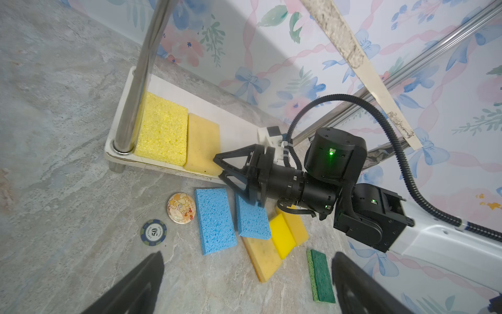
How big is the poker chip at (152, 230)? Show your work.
Actual size ≈ 4.0 cm
Edges: (149, 220), (157, 244)
Apparent size = sqrt((157 - 149)^2 + (244 - 220)^2) = 25 px
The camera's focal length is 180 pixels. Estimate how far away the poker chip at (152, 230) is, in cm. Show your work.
Distance from the camera = focal length * actual size / apparent size = 180 * 4.0 / 25 = 28.8 cm
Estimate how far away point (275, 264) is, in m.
0.400
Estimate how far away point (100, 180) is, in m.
0.284
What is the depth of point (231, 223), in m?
0.386
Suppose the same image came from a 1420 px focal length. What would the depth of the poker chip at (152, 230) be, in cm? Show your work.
Distance from the camera = focal length * actual size / apparent size = 1420 * 4.0 / 25 = 227.2 cm
